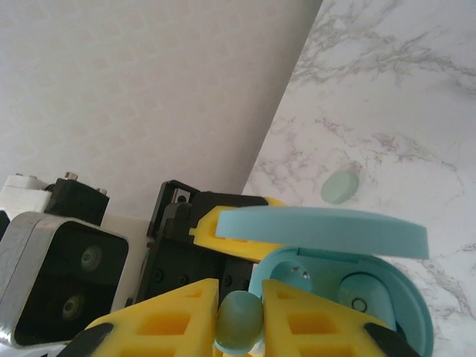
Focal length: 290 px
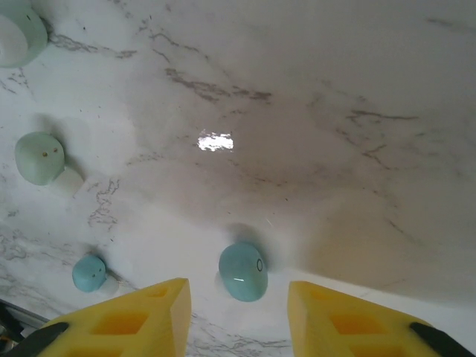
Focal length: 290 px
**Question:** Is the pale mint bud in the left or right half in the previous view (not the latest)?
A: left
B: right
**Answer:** B: right

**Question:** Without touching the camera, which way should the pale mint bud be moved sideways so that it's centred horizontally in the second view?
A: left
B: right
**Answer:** B: right

